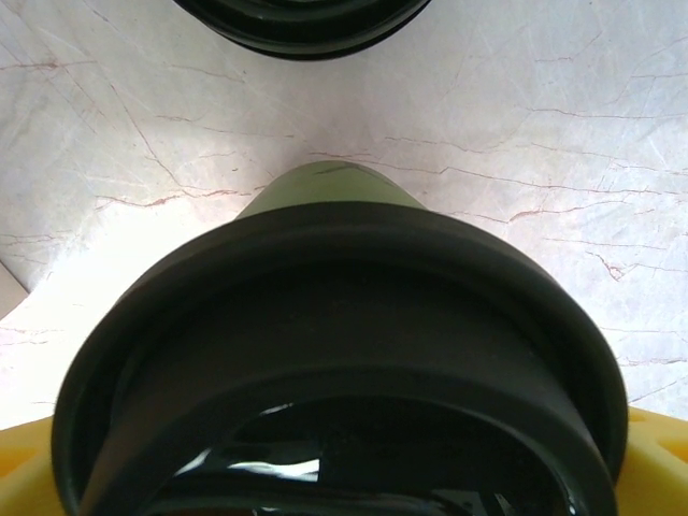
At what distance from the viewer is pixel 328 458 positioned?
0.202 ft

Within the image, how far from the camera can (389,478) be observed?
0.208ft

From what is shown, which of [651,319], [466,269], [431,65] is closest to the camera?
[466,269]

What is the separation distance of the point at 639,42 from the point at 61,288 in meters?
0.23

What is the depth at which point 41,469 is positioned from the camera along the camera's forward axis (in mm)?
63

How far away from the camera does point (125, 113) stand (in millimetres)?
144

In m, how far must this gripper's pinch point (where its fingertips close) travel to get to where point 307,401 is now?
0.04

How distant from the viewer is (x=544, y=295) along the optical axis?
2.46 inches

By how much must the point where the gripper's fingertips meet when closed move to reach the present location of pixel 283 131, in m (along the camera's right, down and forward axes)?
(-0.021, -0.080, 0.056)

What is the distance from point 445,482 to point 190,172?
131mm

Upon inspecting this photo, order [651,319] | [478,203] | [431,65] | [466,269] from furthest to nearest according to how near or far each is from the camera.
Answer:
[651,319]
[478,203]
[431,65]
[466,269]

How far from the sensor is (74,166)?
0.15m

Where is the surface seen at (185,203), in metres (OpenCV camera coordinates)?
(-0.058, -0.021, 0.158)

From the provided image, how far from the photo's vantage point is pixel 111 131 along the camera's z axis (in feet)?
0.48

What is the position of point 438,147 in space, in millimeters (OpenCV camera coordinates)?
(36, -40, 153)

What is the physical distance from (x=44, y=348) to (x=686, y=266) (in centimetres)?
27.8

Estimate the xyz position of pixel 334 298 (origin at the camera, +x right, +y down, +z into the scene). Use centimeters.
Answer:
(-0.1, 0.5, 5.6)

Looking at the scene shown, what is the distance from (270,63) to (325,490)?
0.418 ft

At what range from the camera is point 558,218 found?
0.17m

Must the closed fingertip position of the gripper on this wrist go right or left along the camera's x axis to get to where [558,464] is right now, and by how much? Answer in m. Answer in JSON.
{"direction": "right", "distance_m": 0.029}

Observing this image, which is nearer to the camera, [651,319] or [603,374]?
[603,374]

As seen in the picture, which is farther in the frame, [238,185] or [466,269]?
[238,185]

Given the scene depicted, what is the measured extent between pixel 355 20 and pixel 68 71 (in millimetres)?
101

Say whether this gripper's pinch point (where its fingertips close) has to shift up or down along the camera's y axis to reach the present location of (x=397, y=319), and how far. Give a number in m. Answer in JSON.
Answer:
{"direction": "up", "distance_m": 0.027}

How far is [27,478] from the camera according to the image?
0.198 ft

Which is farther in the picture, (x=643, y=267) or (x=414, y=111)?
(x=643, y=267)

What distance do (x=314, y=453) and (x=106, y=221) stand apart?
0.14m
